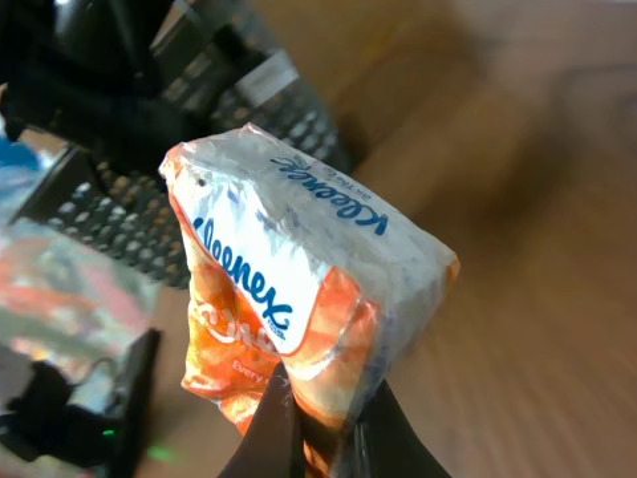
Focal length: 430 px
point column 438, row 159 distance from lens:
0.469 m
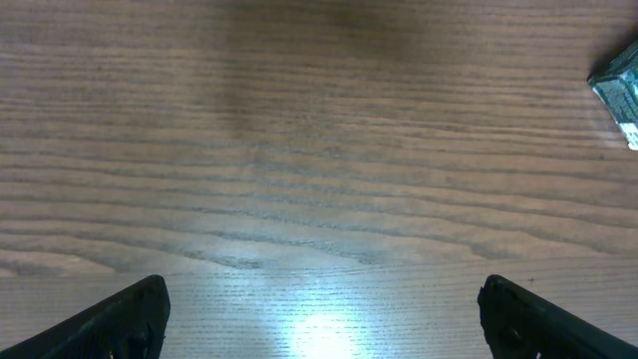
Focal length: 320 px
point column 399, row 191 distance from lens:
0.219 m
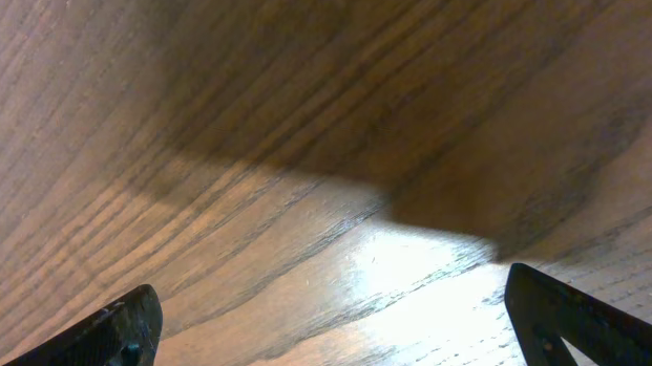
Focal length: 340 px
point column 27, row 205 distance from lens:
0.140 m
